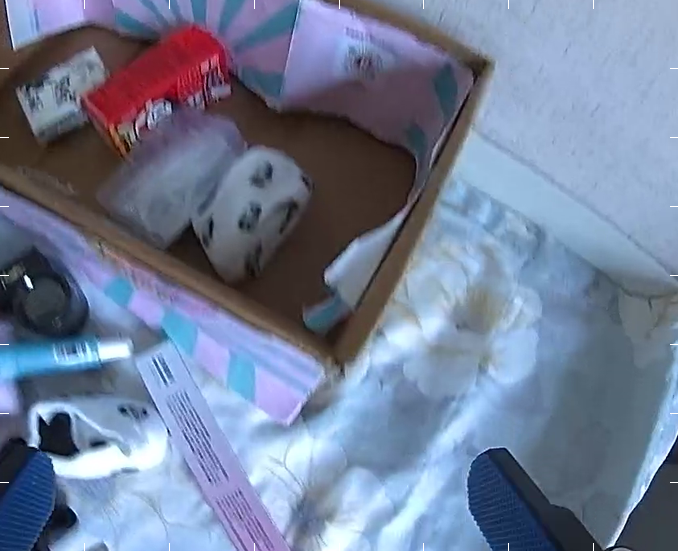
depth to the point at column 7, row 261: 27.9 cm
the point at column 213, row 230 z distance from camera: 27.4 cm
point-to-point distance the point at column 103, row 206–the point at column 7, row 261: 8.0 cm
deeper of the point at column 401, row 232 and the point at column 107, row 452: the point at column 107, row 452
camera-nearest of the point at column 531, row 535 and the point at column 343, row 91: the point at column 531, row 535
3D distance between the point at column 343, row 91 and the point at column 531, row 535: 27.8 cm
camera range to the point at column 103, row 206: 28.9 cm
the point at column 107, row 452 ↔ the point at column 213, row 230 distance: 13.9 cm
